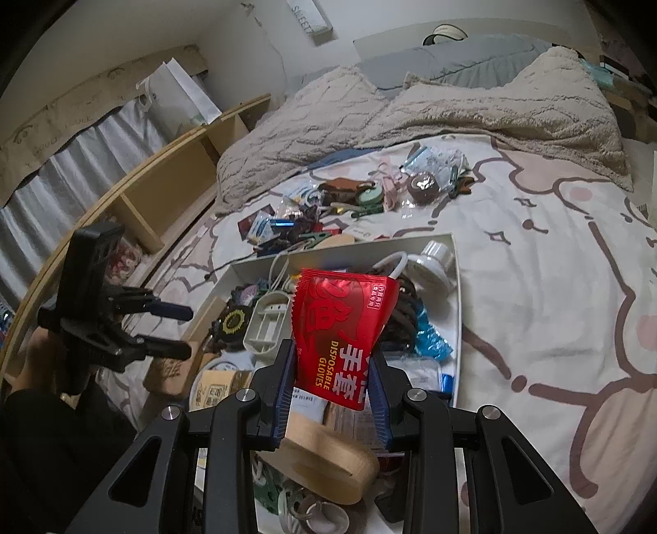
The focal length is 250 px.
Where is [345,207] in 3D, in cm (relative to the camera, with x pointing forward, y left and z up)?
(40.9, -2.5, 12.7)

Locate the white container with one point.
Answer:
(458, 287)

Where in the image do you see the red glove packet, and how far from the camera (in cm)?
(340,324), 11.2 cm

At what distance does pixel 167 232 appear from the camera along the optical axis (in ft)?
2.874

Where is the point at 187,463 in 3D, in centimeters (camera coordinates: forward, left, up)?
(5.4, 4.4, -5.5)

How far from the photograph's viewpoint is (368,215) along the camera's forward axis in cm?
38.4

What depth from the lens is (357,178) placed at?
19.95 inches

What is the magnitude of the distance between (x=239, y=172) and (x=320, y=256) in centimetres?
54.3

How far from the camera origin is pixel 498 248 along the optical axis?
0.760ft

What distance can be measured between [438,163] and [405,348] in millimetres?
324

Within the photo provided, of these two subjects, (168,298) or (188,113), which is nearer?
(168,298)

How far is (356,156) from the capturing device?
580 millimetres

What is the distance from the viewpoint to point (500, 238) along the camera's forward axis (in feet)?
0.781

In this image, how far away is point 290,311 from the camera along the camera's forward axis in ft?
0.717

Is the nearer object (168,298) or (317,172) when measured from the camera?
(168,298)

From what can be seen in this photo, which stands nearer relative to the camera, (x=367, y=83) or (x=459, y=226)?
(x=459, y=226)

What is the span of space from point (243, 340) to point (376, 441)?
0.151 meters

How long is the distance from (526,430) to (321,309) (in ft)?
0.542

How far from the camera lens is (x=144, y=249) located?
73.5cm
